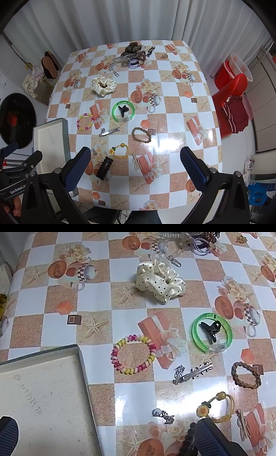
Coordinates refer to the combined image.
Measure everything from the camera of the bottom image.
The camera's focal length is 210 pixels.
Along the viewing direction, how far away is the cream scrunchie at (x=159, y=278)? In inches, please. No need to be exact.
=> 14 in
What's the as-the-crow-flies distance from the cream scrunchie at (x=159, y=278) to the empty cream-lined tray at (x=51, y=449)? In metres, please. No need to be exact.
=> 0.33 m
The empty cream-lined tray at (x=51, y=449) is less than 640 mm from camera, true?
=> yes
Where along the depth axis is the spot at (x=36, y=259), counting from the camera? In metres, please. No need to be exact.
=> 0.42 m
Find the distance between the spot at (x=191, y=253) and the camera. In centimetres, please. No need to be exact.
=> 45 cm
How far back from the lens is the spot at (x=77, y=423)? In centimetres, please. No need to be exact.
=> 29 cm
